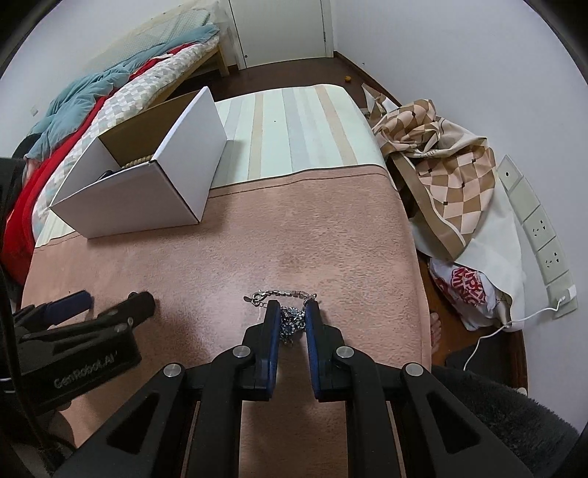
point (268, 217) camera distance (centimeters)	16.6
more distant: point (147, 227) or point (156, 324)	point (147, 227)
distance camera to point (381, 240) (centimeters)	14.7
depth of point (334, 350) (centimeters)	7.4
